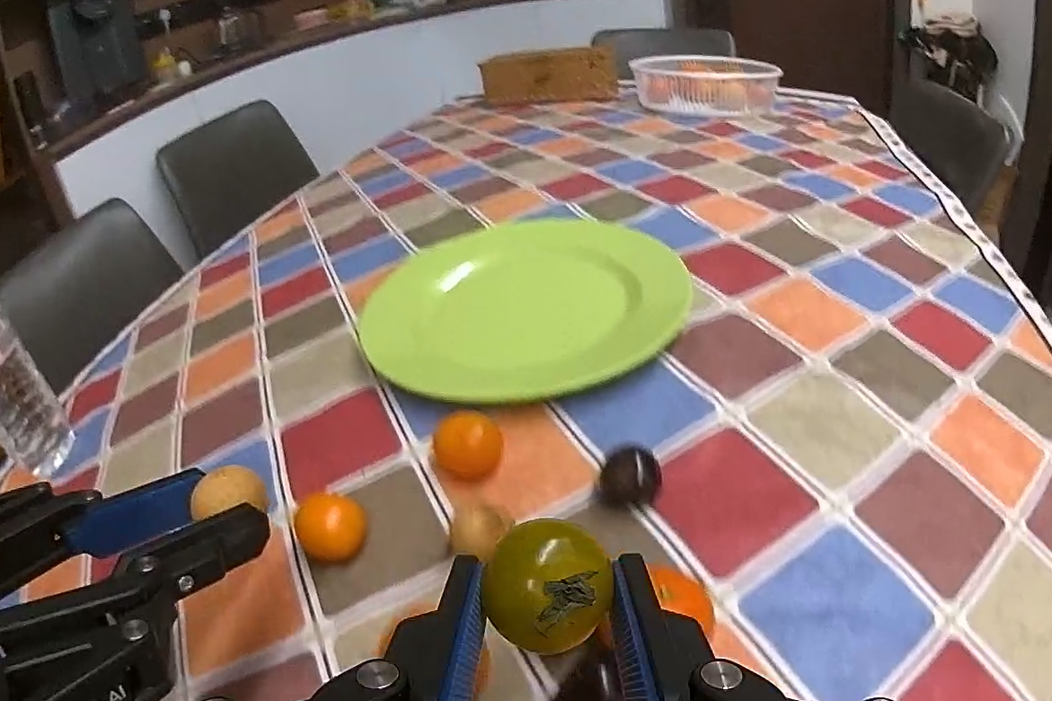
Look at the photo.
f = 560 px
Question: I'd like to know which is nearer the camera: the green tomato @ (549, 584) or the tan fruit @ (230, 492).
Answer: green tomato

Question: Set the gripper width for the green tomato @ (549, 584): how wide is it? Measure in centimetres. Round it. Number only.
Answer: 3

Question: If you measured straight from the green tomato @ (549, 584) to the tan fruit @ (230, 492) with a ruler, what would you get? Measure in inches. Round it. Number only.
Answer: 4

